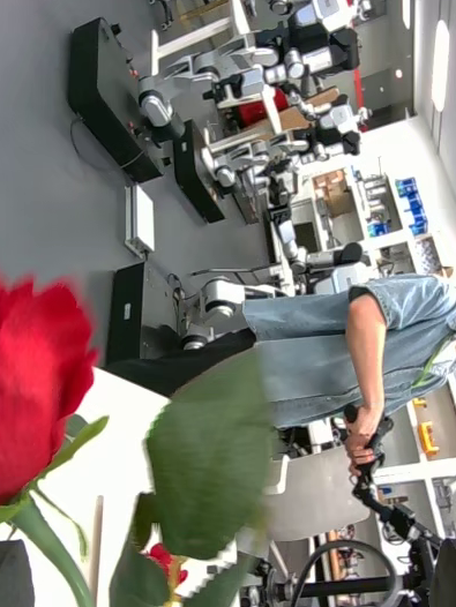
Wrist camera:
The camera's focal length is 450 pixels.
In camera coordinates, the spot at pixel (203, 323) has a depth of 218.9 cm.
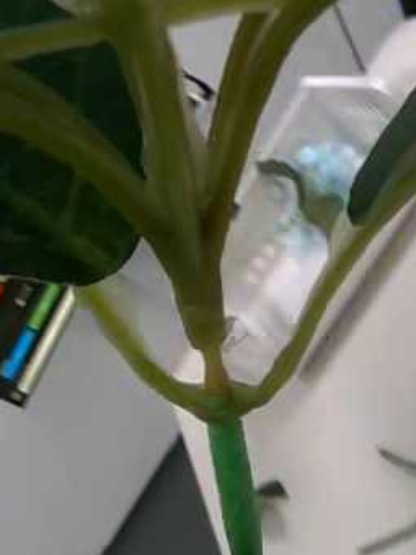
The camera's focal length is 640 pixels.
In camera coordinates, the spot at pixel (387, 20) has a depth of 238.8 cm.
